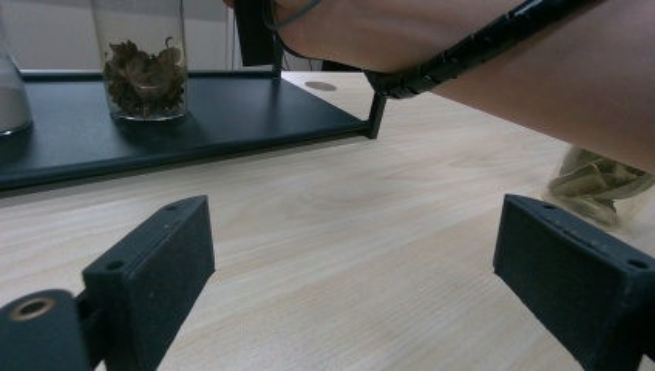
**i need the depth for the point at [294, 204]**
22.8 centimetres

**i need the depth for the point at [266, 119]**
33.1 centimetres

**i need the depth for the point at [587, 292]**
6.6 centimetres

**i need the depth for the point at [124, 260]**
6.3 centimetres

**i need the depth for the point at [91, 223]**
18.1 centimetres

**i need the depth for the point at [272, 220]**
20.9 centimetres

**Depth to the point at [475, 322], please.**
16.6 centimetres

